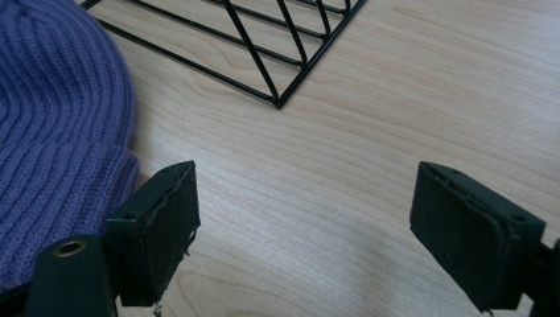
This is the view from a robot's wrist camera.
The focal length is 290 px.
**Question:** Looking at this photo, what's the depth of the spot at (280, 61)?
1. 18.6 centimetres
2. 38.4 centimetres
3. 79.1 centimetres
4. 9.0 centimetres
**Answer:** 1. 18.6 centimetres

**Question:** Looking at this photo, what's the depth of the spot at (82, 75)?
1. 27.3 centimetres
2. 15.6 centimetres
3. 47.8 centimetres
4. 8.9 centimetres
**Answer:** 2. 15.6 centimetres

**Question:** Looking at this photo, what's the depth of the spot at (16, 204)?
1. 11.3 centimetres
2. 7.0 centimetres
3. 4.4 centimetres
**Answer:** 1. 11.3 centimetres

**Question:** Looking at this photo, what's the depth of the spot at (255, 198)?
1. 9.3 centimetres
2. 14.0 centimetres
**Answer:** 2. 14.0 centimetres

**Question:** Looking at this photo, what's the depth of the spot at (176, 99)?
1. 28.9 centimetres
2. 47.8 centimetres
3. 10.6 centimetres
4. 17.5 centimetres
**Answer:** 4. 17.5 centimetres

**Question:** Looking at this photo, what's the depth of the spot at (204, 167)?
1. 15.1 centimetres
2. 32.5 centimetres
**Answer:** 1. 15.1 centimetres

